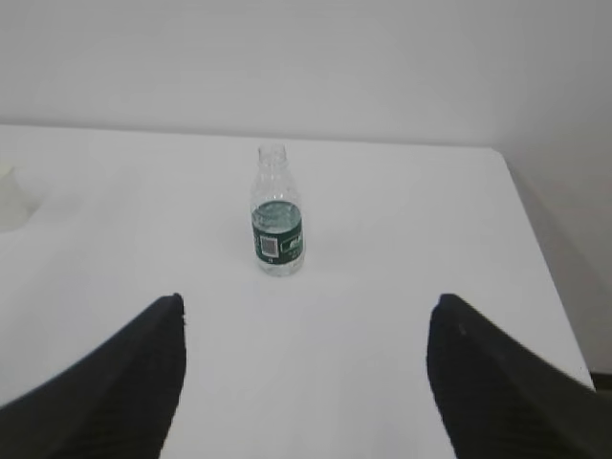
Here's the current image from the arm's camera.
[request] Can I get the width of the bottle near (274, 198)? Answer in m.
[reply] 0.054
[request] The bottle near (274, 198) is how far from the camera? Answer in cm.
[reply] 51.8
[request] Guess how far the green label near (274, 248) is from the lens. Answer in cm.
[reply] 54.1
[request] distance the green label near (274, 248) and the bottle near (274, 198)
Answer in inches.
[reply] 2.4
